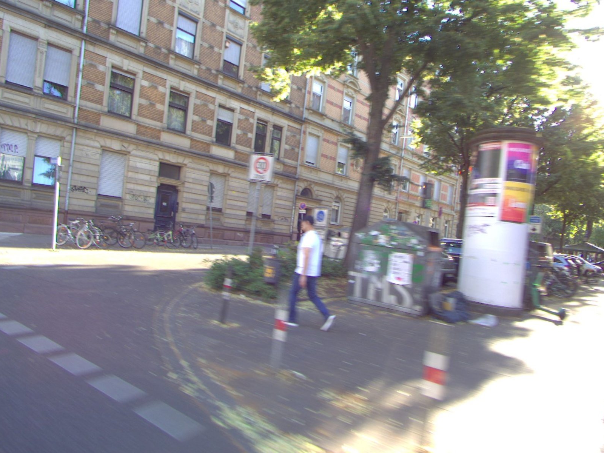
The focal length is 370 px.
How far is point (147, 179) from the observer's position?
1855cm

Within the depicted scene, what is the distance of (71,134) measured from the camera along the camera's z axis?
1629 cm

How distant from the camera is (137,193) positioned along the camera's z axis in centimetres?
1822

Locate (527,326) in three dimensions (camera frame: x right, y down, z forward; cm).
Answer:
(452, 193, 738)

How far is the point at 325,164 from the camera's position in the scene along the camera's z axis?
1058 inches

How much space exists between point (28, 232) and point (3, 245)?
4412 mm

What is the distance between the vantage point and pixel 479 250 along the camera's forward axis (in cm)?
849

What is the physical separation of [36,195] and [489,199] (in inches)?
668

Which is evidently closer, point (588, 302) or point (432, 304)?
point (432, 304)

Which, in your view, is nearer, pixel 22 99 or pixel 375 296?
pixel 375 296

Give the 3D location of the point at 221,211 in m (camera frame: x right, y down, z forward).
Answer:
(-4.71, -0.84, 21.77)

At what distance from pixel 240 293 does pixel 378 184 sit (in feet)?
15.9

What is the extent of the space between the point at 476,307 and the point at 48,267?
9866 millimetres

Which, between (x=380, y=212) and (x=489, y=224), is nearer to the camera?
(x=489, y=224)

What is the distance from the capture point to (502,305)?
8226 millimetres

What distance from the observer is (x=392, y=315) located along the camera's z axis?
7.27m

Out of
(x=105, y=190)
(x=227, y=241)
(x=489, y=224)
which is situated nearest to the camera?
(x=489, y=224)

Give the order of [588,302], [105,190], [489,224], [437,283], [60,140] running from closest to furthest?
[437,283]
[489,224]
[588,302]
[60,140]
[105,190]

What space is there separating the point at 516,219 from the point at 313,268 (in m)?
5.35

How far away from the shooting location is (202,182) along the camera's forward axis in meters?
20.5

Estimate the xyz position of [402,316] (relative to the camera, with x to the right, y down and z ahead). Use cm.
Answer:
(196, 170, 719)

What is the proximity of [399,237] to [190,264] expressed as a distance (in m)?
7.14

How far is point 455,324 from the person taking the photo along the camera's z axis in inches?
271
